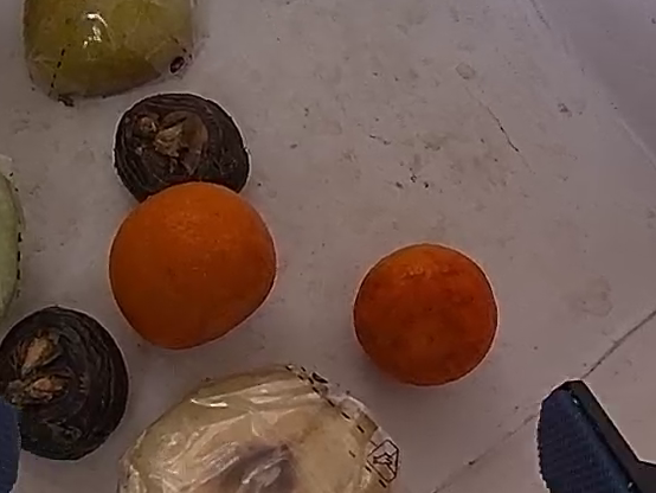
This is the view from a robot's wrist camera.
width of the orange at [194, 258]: 4 centimetres
